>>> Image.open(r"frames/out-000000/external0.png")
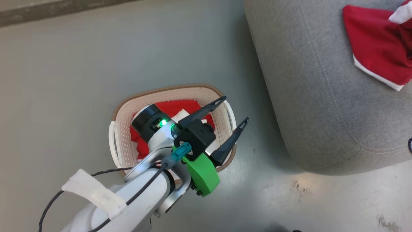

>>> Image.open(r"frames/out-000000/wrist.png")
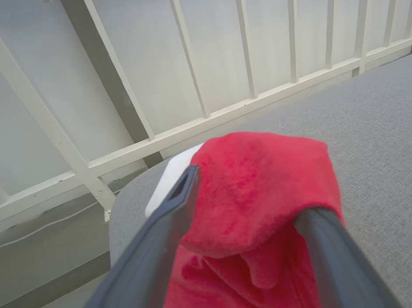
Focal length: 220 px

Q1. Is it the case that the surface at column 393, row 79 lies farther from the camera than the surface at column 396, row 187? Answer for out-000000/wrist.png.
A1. Yep

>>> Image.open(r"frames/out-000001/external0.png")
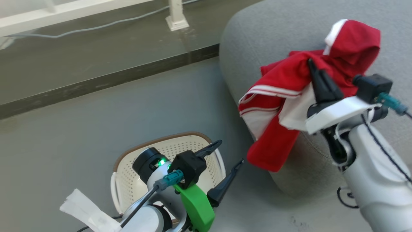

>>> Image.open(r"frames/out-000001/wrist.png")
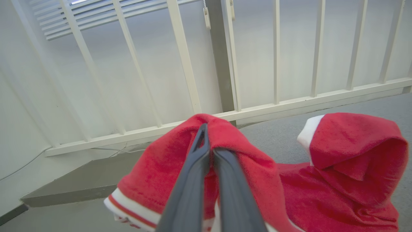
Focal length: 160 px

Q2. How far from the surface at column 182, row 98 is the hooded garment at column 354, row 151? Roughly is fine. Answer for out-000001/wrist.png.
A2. Approx. 0.90 m

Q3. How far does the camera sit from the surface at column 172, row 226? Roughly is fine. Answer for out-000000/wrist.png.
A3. Approx. 0.08 m

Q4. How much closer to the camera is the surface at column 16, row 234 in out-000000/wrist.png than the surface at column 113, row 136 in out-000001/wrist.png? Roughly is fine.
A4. 0.12 m

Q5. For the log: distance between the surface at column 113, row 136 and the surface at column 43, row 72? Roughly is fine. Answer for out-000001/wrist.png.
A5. Approx. 0.47 m

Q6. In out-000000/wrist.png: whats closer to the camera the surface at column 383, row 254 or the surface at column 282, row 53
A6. The surface at column 383, row 254

